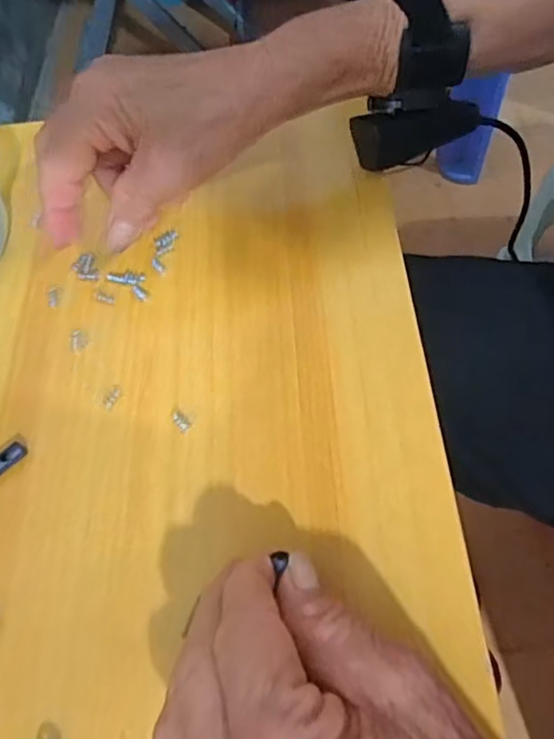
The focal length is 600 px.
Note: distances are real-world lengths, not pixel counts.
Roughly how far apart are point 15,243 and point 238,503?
0.197 meters

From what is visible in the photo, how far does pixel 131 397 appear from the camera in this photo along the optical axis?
29.4cm

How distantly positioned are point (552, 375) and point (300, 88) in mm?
210

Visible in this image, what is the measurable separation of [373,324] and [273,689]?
16.5 cm

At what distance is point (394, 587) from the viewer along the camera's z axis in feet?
0.798

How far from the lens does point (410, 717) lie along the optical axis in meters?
0.181

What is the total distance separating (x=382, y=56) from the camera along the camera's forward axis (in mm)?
263

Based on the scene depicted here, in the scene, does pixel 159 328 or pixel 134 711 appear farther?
pixel 159 328

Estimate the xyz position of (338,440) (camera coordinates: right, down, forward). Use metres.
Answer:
(0.029, 0.028, 0.272)

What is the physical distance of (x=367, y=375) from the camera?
11.11 inches

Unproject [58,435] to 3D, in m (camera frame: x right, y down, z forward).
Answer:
(-0.097, 0.026, 0.292)

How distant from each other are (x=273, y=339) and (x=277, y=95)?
0.115m

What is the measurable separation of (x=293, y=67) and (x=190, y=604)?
0.229 meters

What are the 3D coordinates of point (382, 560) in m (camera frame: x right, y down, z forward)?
(0.043, 0.072, 0.248)

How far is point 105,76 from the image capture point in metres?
0.255

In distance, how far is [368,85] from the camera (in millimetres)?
275

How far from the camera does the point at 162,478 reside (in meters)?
0.277

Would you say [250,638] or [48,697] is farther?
[48,697]

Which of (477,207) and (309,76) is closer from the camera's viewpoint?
(309,76)

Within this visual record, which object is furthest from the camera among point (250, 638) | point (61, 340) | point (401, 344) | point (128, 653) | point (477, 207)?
point (477, 207)

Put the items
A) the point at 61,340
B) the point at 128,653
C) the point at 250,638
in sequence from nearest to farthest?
the point at 250,638, the point at 128,653, the point at 61,340

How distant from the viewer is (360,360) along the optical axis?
0.285m

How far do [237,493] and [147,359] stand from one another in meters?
0.081
